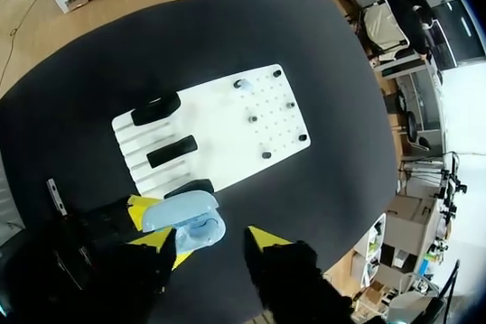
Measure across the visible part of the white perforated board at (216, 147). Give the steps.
Physical size ≈ 15.8 cm
Opposite edges: (193, 87), (231, 184)
Size in pixels = √((231 − 193)² + (184 − 87)²) = 104 px
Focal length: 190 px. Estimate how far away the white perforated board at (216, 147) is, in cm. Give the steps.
Depth = focal length × physical size ÷ size in pixels = 190 × 15.8 ÷ 104 = 28.9 cm
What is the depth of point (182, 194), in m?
0.111
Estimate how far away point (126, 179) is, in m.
0.258
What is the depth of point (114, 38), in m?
0.239
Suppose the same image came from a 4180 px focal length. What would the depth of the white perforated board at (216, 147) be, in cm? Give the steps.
Depth = focal length × physical size ÷ size in pixels = 4180 × 15.8 ÷ 104 = 635.0 cm
